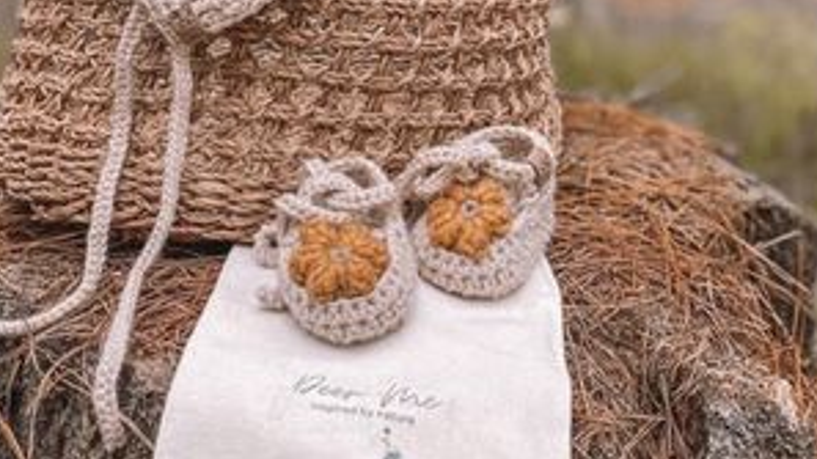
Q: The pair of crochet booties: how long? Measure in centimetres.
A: 12.9
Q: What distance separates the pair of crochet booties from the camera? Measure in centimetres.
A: 74.9
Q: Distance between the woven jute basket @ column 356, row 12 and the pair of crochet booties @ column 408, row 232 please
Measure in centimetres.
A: 9.8
